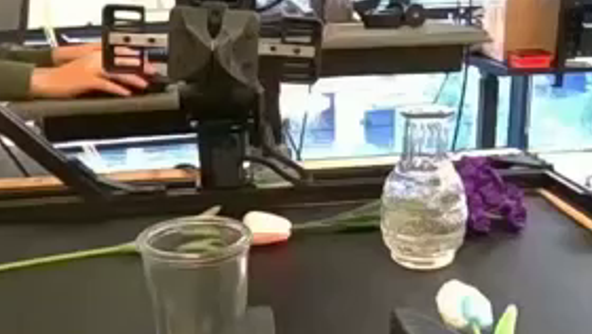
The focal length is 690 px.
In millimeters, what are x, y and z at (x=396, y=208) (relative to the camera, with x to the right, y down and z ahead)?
(84, 36, 580)

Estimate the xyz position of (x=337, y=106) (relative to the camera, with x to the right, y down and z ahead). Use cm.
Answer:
(18.9, -27.3, 322.4)

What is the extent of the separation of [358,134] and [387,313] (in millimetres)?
2781

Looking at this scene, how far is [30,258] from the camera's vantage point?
62.4cm

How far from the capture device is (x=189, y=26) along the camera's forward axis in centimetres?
51.6

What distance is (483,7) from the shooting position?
2.676m

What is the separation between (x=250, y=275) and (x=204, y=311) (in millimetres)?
318

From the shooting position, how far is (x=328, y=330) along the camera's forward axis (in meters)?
0.480

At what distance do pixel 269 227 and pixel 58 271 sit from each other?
19.4 centimetres

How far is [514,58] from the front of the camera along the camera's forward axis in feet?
7.896

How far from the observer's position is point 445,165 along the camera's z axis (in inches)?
22.70

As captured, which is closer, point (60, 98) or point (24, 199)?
point (24, 199)

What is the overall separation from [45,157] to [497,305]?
48.7cm

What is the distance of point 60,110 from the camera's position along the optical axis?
3.525 feet

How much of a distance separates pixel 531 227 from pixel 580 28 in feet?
6.021

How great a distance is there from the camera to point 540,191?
0.773 metres

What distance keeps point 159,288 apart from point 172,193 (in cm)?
49.3

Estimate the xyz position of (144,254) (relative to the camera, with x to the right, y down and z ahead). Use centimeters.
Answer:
(-5.8, 3.4, 26.2)

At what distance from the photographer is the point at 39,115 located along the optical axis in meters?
1.075

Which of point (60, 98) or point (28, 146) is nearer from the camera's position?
point (28, 146)
